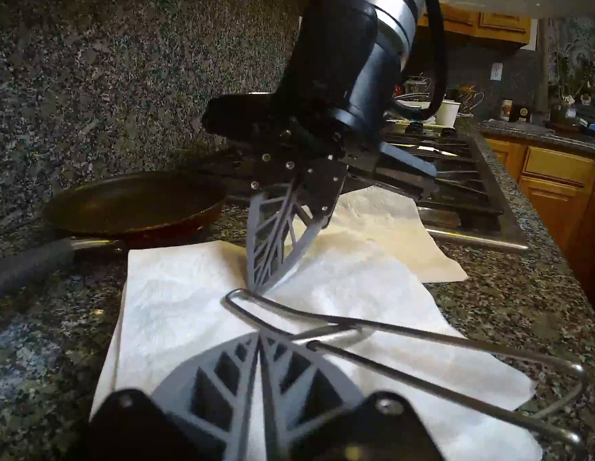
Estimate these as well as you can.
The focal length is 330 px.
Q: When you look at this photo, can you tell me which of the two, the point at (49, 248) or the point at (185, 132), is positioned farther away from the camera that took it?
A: the point at (185, 132)
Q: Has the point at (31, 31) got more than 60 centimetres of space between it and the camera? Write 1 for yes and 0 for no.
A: 0
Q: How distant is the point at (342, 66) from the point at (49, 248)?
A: around 22.6 centimetres
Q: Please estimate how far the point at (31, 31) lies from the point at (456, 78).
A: around 234.3 centimetres
